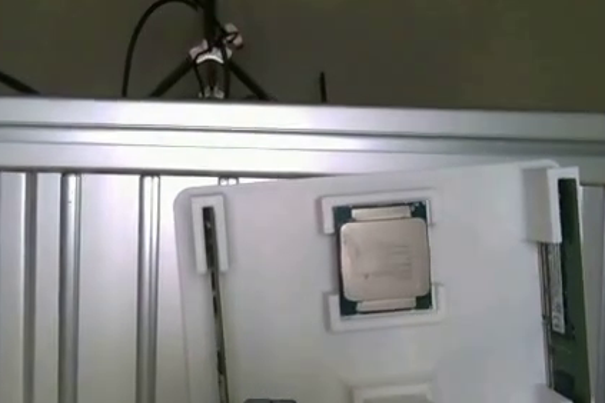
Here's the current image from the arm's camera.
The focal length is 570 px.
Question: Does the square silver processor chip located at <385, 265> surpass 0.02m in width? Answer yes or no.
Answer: Yes.

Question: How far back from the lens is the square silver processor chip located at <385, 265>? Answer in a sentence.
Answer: From the lens, the square silver processor chip located at <385, 265> is about 10.5in away.

